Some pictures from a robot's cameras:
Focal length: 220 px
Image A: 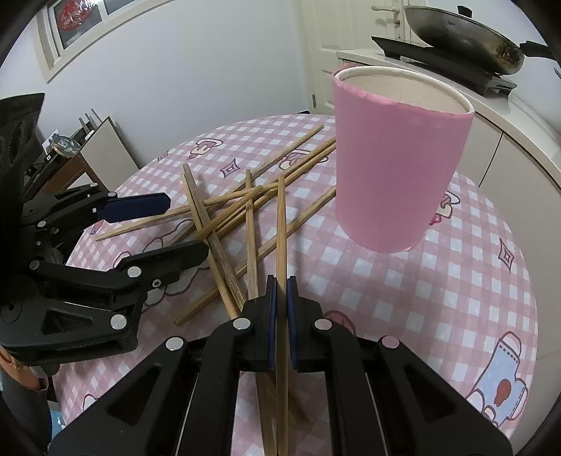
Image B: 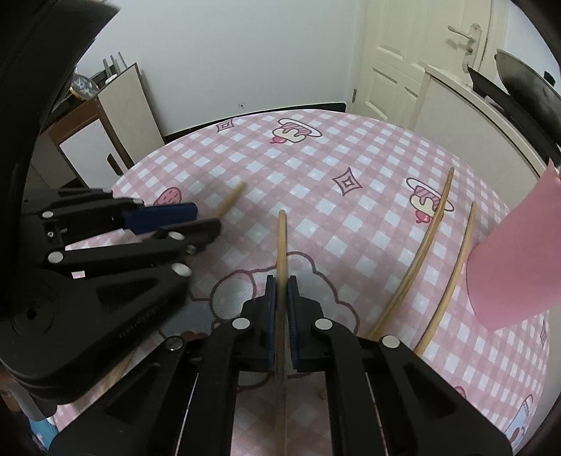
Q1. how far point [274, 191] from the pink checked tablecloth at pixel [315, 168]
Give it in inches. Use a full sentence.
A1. The straight-line distance between point [274, 191] and the pink checked tablecloth at pixel [315, 168] is 1.7 in.

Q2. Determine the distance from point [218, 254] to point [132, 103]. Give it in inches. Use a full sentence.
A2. Point [218, 254] and point [132, 103] are 44.3 in apart.

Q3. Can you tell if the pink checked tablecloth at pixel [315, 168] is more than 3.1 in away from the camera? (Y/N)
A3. Y.

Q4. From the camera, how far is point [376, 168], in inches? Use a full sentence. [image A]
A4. The distance between the lens and point [376, 168] is 3.8 in.

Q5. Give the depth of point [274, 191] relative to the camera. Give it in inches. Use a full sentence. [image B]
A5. Point [274, 191] sits 6.6 in from the camera.

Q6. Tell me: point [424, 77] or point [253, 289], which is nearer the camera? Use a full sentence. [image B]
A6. Of point [424, 77] and point [253, 289], the one in front from the camera's view is point [253, 289].

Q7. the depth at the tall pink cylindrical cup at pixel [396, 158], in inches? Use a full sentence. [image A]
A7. The distance from the camera to the tall pink cylindrical cup at pixel [396, 158] is 3.3 in.

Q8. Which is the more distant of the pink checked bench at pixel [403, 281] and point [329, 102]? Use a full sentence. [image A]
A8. Seen from the camera, of the pink checked bench at pixel [403, 281] and point [329, 102] the further one is point [329, 102].

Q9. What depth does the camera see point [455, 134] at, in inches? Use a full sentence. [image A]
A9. Point [455, 134] has a depth from the camera of 2.5 in.

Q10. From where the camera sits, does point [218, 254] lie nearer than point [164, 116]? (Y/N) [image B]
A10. Y.

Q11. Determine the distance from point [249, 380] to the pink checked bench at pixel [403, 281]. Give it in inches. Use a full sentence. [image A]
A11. From point [249, 380] to the pink checked bench at pixel [403, 281] it is 4.7 in.

